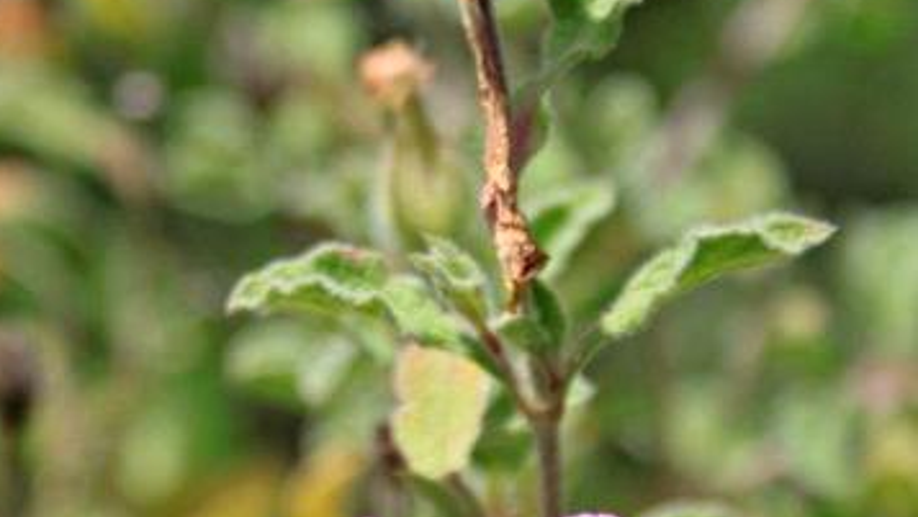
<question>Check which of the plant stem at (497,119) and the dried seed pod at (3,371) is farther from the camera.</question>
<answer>The dried seed pod</answer>
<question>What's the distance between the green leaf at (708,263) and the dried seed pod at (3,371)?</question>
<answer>4.5 inches</answer>
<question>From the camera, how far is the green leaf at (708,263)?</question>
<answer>13.1 inches</answer>
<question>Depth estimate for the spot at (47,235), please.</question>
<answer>21.2 inches</answer>
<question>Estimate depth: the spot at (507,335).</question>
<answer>13.1 inches</answer>
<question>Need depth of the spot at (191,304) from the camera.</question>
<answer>21.4 inches</answer>
